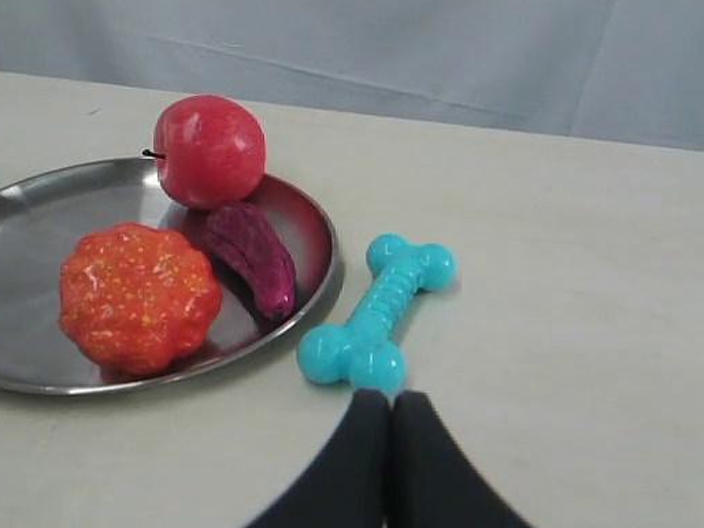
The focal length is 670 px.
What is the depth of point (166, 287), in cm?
34.4
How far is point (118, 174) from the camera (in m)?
0.519
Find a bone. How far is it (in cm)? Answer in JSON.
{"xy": [354, 352], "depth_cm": 35.4}
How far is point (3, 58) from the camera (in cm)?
103.3
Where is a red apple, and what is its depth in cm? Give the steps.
Position in the image: (210, 151)
Edge pixels: (159, 177), (257, 124)
Span in pixels = sqrt((257 - 159)^2 + (177 - 124)^2) = 111 px
True span: about 7.9 cm
Depth = focal length * true span / span in pixels = 670 * 7.9 / 111 = 47.7 cm
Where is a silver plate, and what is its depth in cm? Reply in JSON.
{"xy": [3, 246], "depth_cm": 44.8}
